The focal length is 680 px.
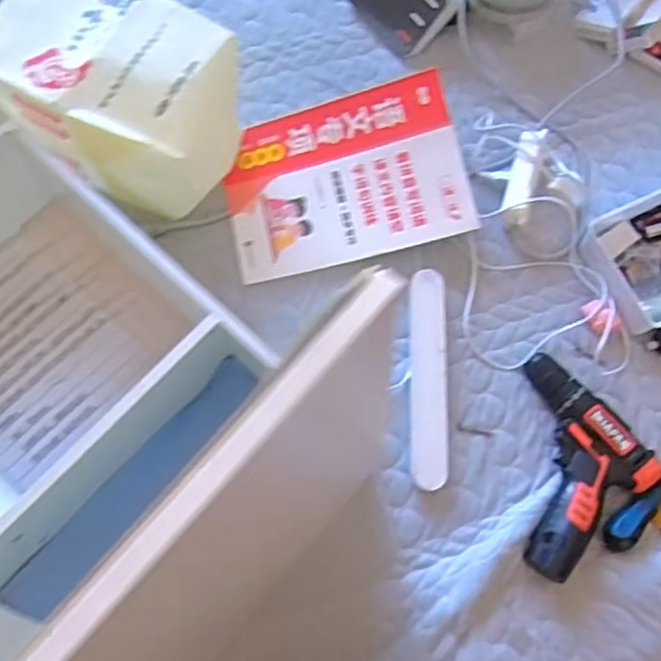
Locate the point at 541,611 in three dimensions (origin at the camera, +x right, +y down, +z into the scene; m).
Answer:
(0.218, 0.291, 0.710)

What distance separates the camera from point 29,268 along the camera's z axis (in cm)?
82.7

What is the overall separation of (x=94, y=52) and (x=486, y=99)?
0.501 m

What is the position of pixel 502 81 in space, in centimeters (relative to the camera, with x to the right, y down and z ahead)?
(23.4, -33.9, 91.4)

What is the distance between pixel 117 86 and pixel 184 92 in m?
0.069

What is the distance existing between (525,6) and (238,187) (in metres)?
0.428

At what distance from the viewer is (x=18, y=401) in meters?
0.768

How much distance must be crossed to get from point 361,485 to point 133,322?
1.069 ft

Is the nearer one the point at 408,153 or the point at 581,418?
the point at 581,418

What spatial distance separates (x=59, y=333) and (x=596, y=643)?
676 mm

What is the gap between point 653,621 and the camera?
70.3 cm

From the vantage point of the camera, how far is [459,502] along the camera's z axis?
0.755 m

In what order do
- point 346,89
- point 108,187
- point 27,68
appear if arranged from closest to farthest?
point 27,68
point 108,187
point 346,89

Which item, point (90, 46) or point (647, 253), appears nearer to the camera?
point (90, 46)

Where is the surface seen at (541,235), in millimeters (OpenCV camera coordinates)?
(261, -118, 837)

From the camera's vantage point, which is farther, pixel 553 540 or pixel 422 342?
pixel 422 342

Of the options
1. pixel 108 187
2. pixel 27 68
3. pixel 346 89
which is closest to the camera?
pixel 27 68

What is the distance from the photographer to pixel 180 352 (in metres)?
0.663

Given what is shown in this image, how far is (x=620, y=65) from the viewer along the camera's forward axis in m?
0.868

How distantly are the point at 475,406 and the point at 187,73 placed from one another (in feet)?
1.599

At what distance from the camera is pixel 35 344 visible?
78.7 centimetres

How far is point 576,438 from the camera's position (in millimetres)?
743

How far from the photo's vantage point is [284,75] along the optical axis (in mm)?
903
